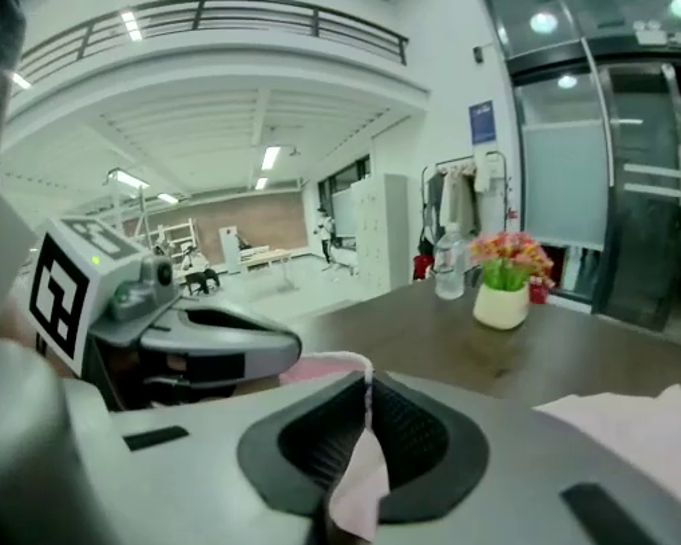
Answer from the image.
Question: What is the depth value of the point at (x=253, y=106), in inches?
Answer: Estimated at 85.2 inches.

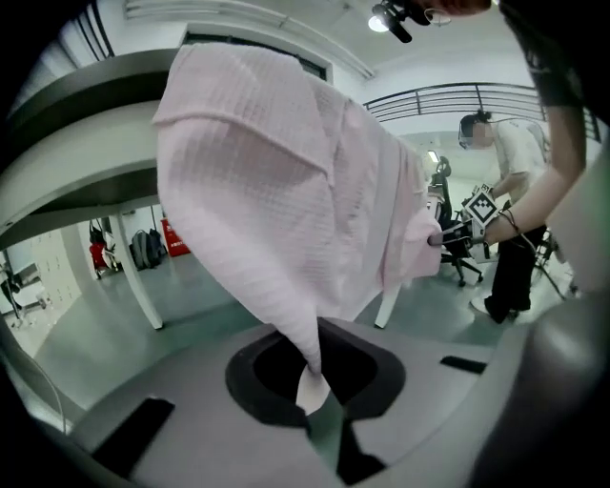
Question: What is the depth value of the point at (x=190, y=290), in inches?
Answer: Estimated at 40.2 inches.

